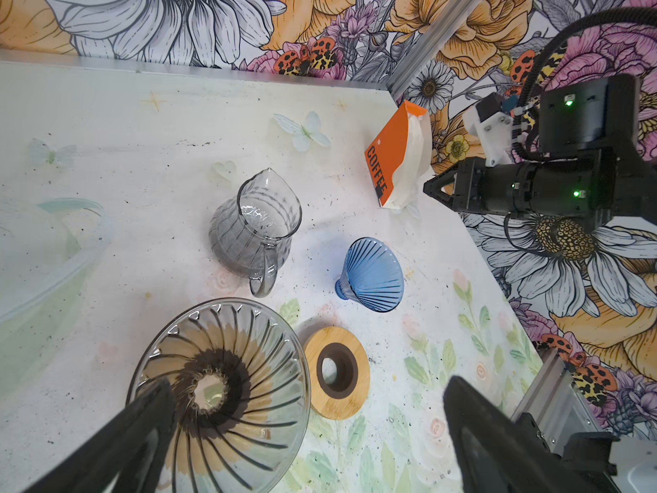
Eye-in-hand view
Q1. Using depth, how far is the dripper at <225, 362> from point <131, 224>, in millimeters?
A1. about 207 millimeters

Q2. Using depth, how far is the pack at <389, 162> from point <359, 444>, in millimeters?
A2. about 417 millimeters

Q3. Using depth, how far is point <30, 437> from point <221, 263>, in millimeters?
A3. about 209 millimeters

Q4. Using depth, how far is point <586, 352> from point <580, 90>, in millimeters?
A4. about 596 millimeters

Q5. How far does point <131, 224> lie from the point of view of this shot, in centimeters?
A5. about 31.2 centimeters

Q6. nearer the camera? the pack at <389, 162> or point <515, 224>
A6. the pack at <389, 162>

